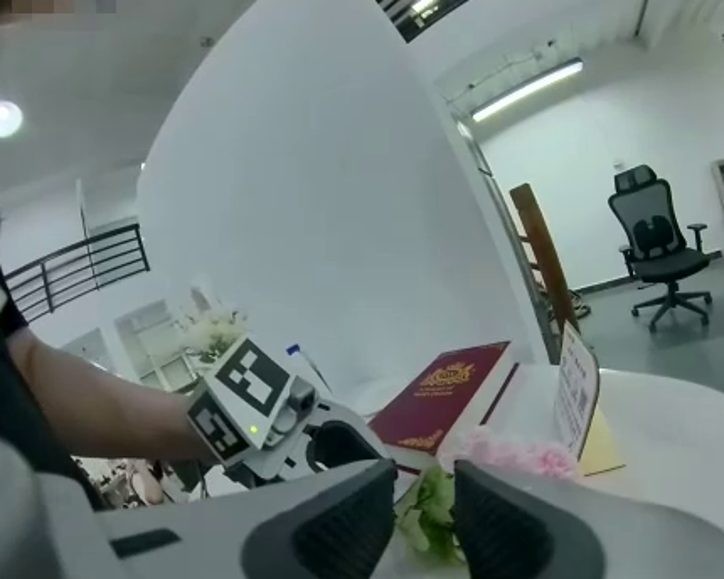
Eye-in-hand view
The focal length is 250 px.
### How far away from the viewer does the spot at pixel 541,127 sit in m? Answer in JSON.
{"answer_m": 2.351}

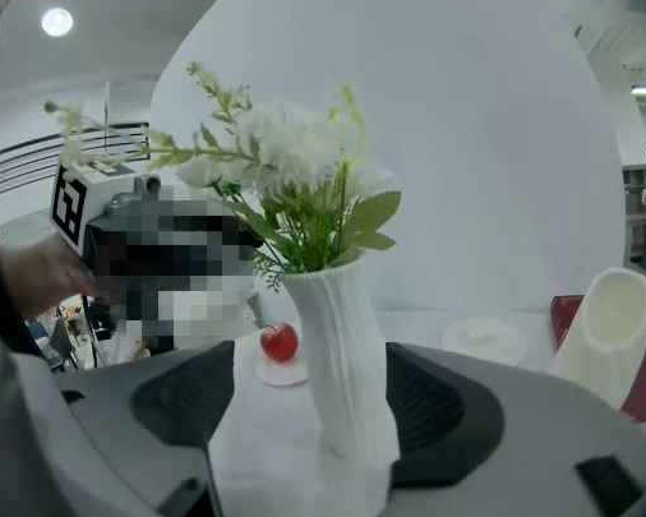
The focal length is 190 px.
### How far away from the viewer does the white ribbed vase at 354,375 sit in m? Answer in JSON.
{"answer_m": 0.154}

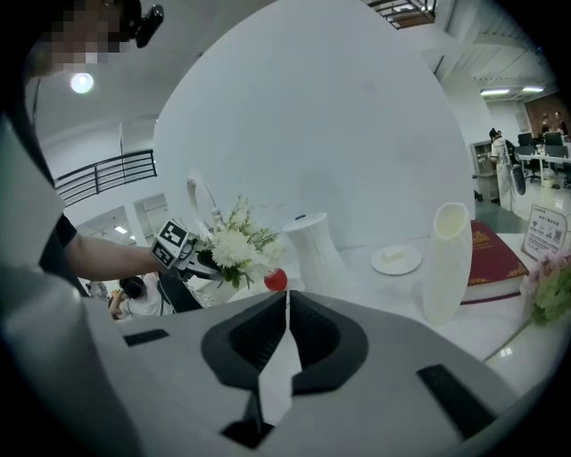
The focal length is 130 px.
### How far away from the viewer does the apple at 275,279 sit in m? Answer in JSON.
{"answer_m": 0.428}

